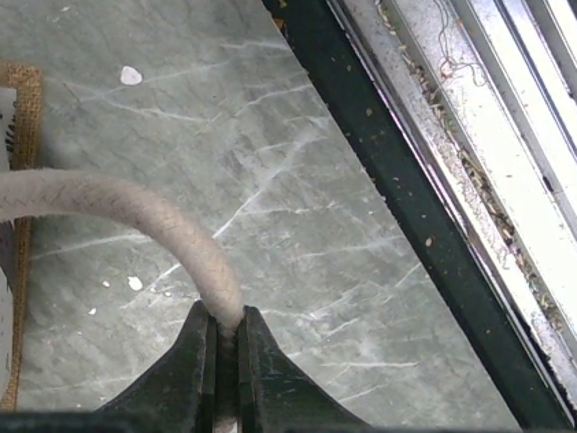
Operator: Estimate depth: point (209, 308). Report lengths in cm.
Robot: 12.3
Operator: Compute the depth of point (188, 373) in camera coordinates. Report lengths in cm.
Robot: 9.5
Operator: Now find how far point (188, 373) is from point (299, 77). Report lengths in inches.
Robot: 7.9
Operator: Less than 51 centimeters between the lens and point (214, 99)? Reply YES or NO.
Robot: YES.
